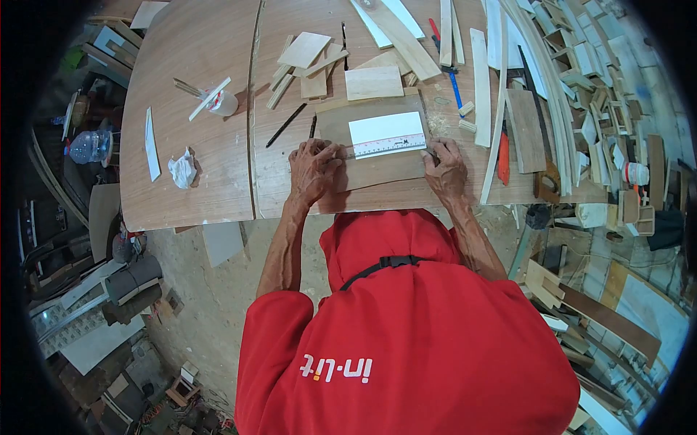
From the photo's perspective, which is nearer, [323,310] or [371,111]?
[323,310]

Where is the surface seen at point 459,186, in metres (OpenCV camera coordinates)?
(0.191, -0.074, 0.400)

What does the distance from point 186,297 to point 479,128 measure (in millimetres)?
2321

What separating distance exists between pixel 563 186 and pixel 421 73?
0.517m

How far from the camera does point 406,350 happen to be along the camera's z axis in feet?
0.579

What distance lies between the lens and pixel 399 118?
43.8 centimetres

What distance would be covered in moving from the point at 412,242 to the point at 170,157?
0.757 metres

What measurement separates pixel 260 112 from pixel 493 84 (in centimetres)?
59.9

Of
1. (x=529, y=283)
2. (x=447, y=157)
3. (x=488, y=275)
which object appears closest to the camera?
(x=488, y=275)

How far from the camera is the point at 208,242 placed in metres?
1.378

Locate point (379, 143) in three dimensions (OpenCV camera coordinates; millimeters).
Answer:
(39, -175, 452)

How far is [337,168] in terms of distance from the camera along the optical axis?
472mm

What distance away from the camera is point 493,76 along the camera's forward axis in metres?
0.407

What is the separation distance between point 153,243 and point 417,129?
2.313 meters

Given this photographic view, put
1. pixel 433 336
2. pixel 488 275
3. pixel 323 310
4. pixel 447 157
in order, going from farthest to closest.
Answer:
pixel 447 157 > pixel 488 275 > pixel 323 310 > pixel 433 336

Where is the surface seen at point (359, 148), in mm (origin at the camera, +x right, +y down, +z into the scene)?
(-2, -164, 457)

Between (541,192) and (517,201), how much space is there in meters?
0.085

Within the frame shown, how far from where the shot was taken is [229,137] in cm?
48.5

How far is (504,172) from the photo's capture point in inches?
17.55

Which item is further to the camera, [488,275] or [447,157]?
[447,157]

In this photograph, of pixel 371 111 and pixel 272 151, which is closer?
pixel 371 111

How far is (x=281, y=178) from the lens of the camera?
504 mm

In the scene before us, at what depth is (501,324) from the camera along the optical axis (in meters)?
0.207
